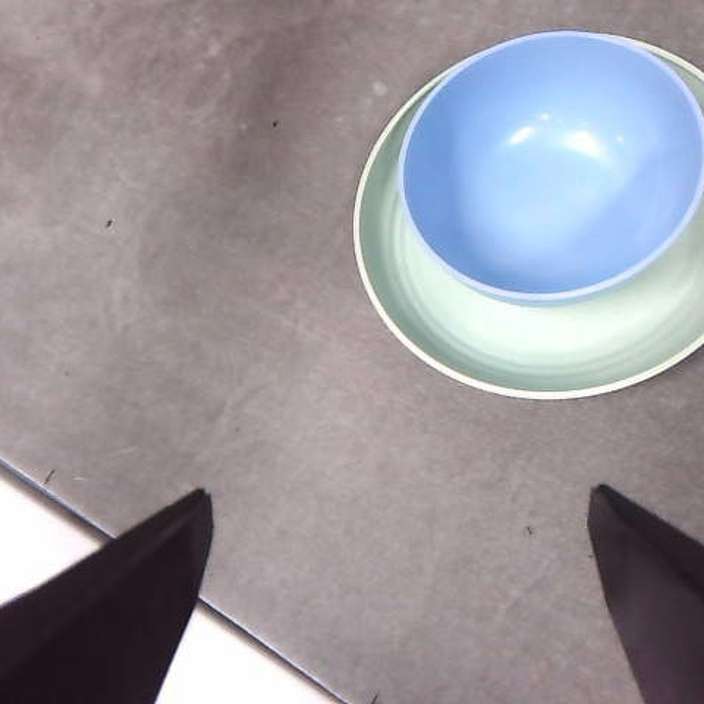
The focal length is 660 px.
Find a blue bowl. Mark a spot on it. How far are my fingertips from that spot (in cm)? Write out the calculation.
Where the fingertips would meet: at (405, 508), depth ≈ 12.3 cm
Blue bowl: at (553, 163), depth ≈ 36.5 cm
Ahead = object depth − fingertip depth = 36.5 − 12.3 = 24.2 cm
Right of the fingertips ≈ 8.3 cm
Down from the fingertips ≈ -13.2 cm
Distance = √(ahead² + right² + down²) = √(24.2² + 8.3² + (-13.2)²) = 28.8 cm
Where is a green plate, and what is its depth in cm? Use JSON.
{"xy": [565, 342], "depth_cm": 33.0}
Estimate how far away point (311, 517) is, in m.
0.334
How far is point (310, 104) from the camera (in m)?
0.411
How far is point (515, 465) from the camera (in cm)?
32.0
